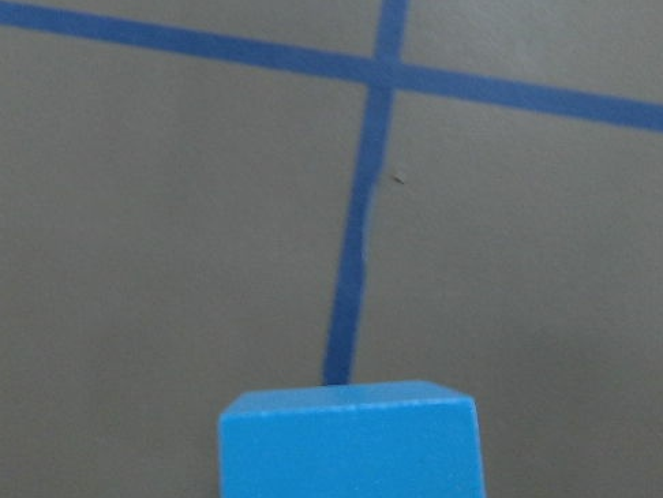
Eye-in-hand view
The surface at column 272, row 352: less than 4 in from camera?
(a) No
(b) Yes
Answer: a
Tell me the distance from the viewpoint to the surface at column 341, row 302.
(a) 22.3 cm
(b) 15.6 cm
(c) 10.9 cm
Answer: a
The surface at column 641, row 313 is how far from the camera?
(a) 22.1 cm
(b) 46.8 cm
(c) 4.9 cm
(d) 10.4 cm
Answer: a
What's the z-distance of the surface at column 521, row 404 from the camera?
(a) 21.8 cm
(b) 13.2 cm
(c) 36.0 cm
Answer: a
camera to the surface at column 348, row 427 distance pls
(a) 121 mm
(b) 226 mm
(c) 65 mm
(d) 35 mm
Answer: a
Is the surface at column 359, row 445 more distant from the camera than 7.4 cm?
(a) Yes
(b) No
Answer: a
